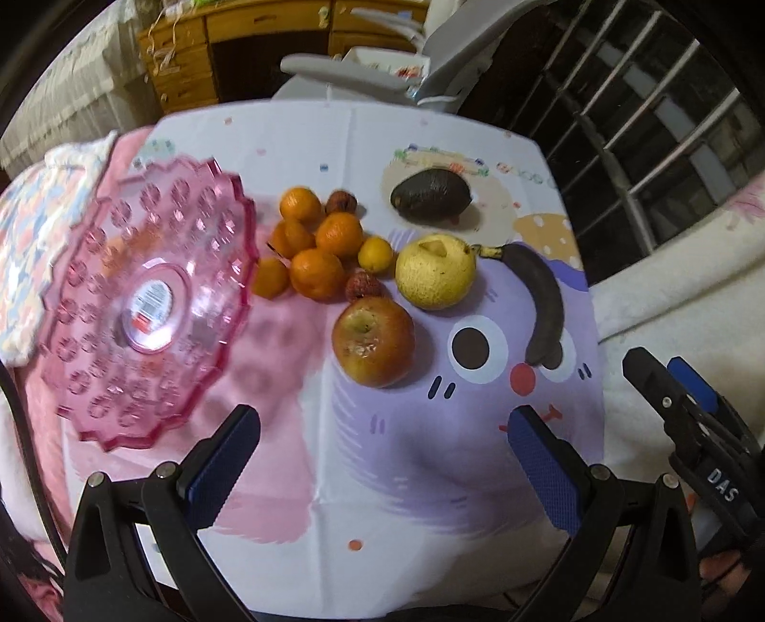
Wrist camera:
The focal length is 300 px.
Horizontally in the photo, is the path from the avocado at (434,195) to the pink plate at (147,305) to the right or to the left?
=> left
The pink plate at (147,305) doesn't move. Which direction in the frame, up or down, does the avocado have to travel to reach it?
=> down
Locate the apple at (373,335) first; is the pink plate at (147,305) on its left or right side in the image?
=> left
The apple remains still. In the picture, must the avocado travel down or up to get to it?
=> down
